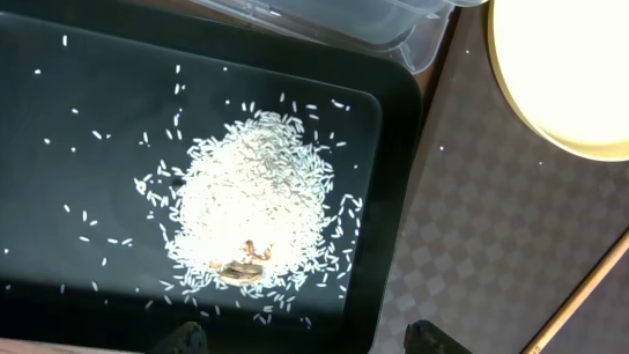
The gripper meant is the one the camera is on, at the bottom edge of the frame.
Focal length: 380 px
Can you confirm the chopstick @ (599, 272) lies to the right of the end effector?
Yes.
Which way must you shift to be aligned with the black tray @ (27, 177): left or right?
Left.
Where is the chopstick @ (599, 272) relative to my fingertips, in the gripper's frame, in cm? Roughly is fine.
Right by 23 centimetres / down by 10 centimetres / forward by 16 centimetres.
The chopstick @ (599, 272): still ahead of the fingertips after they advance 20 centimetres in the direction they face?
No.
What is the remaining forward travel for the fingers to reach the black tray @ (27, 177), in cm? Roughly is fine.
Approximately 14 centimetres.
